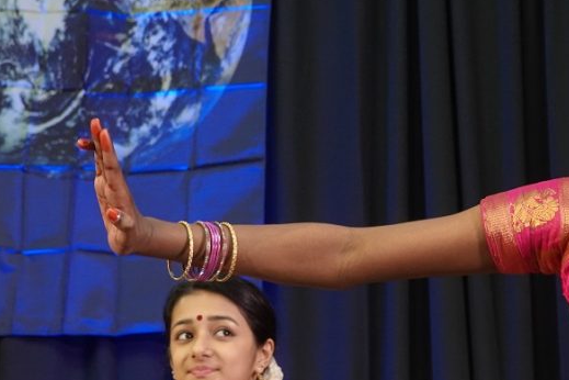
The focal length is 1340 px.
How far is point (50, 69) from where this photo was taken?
411cm

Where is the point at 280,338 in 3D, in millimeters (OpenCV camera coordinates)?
(-13, 434, 3891)

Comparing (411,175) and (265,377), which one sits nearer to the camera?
(265,377)

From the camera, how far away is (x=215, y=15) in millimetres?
4037

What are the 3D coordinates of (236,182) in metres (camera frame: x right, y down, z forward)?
(-0.14, -0.02, 3.92)

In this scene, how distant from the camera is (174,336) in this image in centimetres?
297

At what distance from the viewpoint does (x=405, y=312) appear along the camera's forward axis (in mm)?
3791

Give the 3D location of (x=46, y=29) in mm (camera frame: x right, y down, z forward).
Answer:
(-731, -493, 4128)

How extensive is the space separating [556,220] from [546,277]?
2.25 meters

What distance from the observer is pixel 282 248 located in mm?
1618

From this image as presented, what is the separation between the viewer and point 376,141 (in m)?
4.01

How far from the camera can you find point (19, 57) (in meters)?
4.13

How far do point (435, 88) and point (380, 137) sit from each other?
24 cm

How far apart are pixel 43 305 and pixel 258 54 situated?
0.98 metres

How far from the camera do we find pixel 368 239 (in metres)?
1.64

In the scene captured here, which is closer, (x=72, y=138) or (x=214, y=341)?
(x=214, y=341)

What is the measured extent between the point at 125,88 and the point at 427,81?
91 cm

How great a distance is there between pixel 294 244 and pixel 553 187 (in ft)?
1.08

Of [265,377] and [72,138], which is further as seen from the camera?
[72,138]

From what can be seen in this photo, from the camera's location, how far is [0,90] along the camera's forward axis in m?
4.12

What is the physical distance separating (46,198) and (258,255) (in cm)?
254
